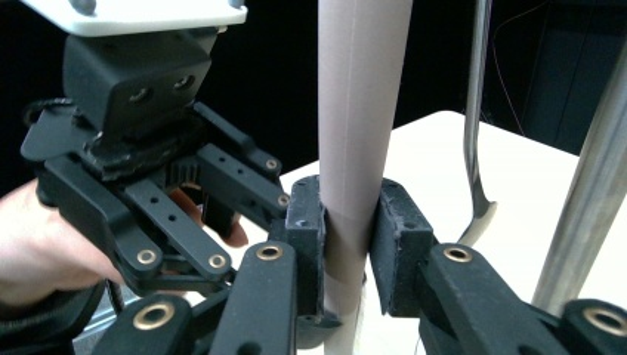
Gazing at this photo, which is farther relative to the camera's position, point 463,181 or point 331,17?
point 463,181

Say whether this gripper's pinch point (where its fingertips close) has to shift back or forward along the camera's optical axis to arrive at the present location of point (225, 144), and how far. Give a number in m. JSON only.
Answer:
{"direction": "forward", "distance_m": 0.051}

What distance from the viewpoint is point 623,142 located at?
0.120 m

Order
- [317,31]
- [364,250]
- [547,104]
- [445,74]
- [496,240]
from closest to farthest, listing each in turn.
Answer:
[364,250] → [496,240] → [317,31] → [547,104] → [445,74]

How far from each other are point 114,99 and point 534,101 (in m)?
1.553

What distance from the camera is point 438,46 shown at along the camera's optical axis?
1.332 metres

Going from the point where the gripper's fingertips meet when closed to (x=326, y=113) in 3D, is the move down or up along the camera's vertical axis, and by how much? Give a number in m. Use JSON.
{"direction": "up", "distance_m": 0.021}

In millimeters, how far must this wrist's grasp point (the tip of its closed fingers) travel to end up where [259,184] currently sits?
51

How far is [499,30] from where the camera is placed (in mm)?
1295

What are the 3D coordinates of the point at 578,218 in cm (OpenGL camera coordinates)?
(11.8, -1.8, -14.2)

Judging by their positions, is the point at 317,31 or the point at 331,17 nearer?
the point at 331,17

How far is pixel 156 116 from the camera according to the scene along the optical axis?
0.146m

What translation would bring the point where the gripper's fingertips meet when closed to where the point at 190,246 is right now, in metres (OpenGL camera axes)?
(-0.055, -0.020, -0.009)

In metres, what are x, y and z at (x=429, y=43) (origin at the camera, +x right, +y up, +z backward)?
(0.476, 0.546, -1.307)

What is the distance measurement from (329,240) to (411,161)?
1.417ft

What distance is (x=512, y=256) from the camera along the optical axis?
1.088 ft

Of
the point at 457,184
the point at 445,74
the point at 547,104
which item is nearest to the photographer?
the point at 457,184

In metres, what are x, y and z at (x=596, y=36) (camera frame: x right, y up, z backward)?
(0.932, 0.464, -1.051)

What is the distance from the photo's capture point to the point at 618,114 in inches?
4.59

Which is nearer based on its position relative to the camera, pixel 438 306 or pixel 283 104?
pixel 438 306

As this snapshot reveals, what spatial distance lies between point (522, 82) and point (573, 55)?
0.633ft

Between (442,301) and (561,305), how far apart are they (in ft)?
0.535

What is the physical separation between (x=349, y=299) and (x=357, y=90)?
7.5cm

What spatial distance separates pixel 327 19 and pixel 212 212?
6.15 inches

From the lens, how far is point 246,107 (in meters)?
1.103

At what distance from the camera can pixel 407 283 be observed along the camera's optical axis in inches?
2.98

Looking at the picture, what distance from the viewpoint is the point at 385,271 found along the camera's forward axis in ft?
0.266
